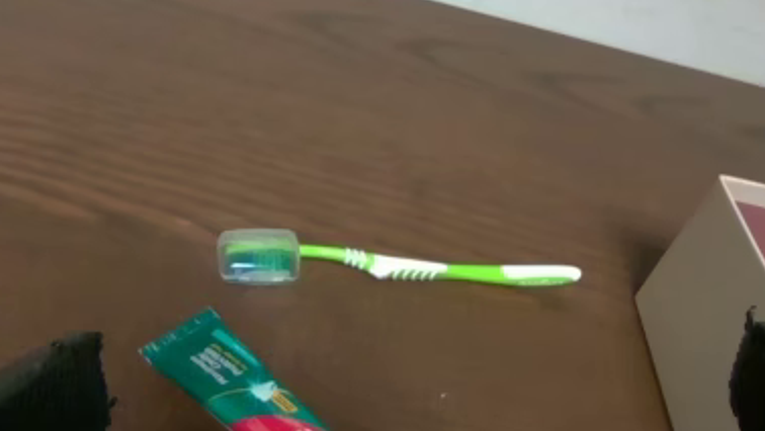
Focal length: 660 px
remaining gripper advance to the red-green toothpaste tube at (197, 353) in mm? Roughly is fine. 122 millimeters
How far from the tips of my gripper is the green toothbrush at (262, 251) in mm? Roughly is fine. 223 millimeters
what sideways move puts the gripper in line with the red-green toothpaste tube at (197, 353) in mm? Roughly is fine. 83 millimeters to the left
